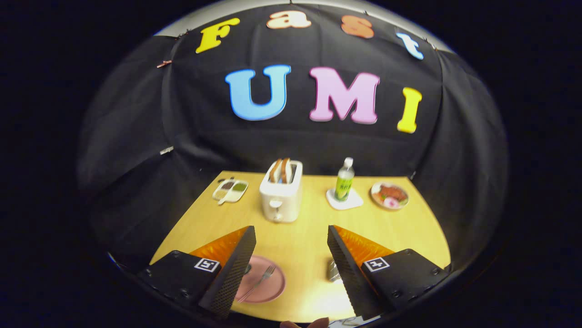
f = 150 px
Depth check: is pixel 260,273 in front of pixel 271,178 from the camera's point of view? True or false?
True

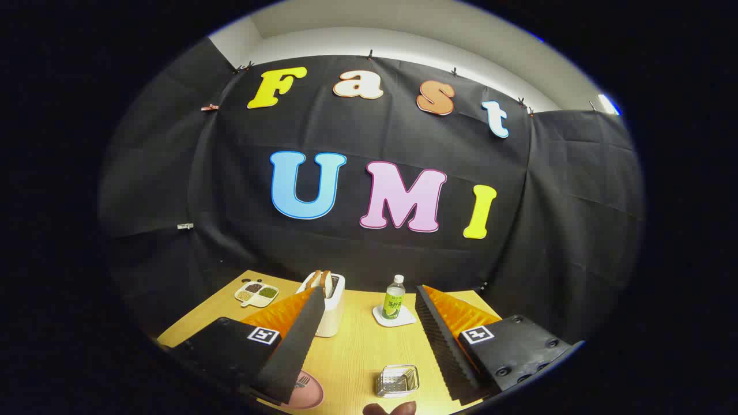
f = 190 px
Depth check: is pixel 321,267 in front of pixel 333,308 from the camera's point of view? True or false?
False

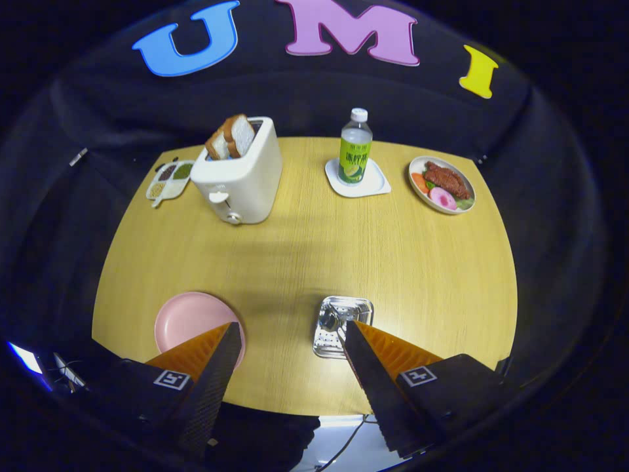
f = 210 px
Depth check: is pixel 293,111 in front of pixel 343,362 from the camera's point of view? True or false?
False

